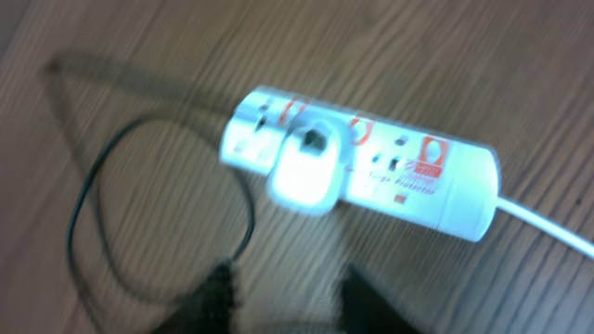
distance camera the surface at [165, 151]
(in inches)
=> 11.6
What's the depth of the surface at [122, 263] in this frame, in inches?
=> 11.5
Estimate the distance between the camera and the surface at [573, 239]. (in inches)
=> 8.3
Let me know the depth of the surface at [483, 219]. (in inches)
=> 8.2
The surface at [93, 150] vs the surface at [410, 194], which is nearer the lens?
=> surface at [410, 194]
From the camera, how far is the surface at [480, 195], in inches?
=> 8.1
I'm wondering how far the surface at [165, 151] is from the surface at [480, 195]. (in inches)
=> 10.7
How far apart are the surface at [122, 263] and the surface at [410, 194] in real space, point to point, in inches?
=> 10.8
